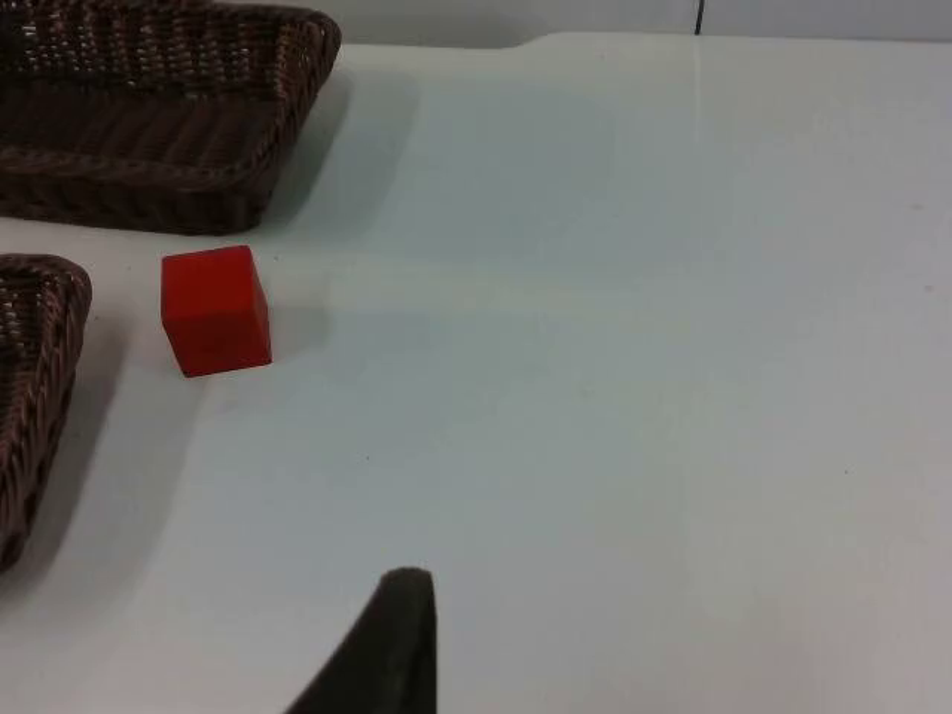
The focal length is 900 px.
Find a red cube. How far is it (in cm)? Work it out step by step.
Pixel: (217, 310)
Edges: (205, 251), (223, 372)
Apparent span = √((223 − 205)² + (372 − 251)²) = 122 px
Real span ≈ 6.6 cm
Distance = focal length × real span ÷ apparent span = 900 × 6.6 ÷ 122 = 48.7 cm
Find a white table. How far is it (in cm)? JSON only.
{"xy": [625, 327], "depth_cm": 51.9}
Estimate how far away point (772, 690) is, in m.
0.381
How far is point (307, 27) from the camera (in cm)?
62.4
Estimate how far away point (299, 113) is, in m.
0.575
